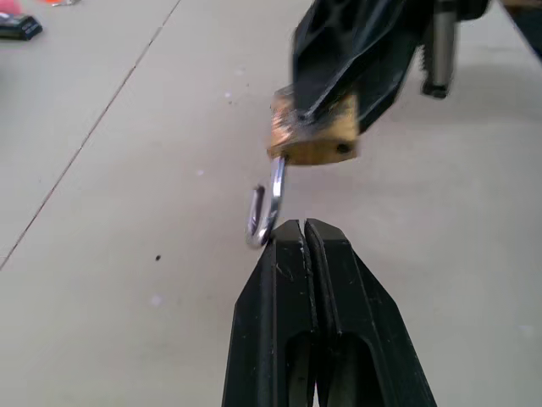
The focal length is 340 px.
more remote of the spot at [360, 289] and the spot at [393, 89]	the spot at [393, 89]
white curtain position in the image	not in frame
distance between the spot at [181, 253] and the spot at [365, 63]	6 inches
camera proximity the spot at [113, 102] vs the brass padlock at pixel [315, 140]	the brass padlock at pixel [315, 140]
